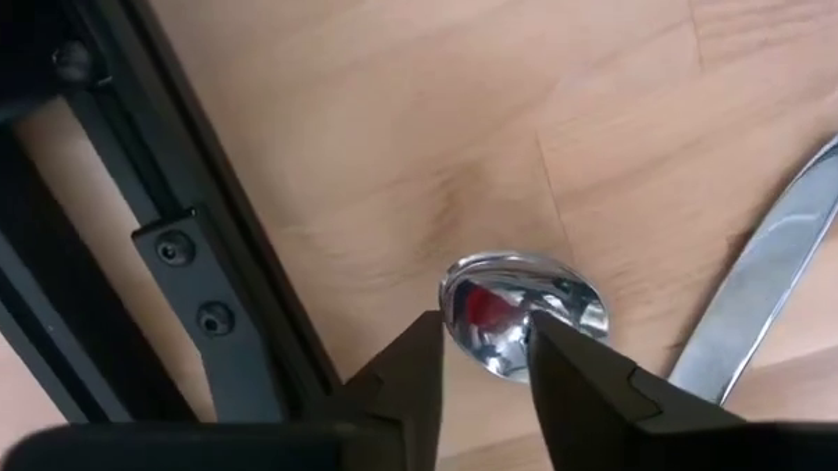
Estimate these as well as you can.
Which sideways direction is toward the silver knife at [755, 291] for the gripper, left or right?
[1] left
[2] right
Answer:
2
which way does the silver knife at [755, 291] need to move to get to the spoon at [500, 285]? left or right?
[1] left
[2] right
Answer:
1
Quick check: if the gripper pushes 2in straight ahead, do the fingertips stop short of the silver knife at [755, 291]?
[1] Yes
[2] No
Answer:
2
